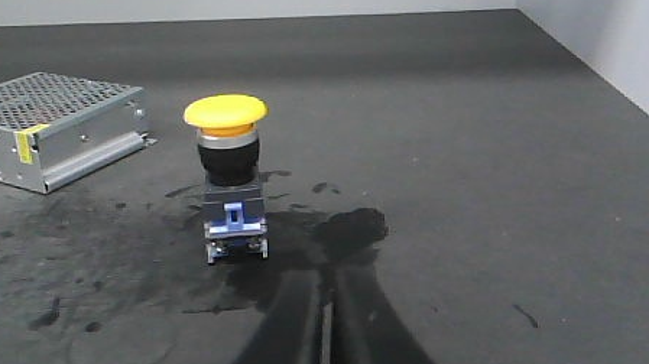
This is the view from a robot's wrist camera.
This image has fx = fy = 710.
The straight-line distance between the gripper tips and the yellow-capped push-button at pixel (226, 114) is 0.222 m.
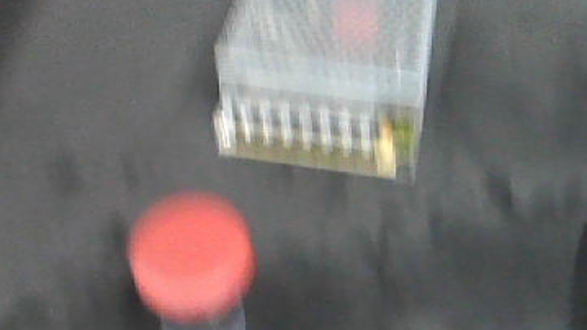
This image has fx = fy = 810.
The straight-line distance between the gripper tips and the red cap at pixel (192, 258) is 0.148 m.
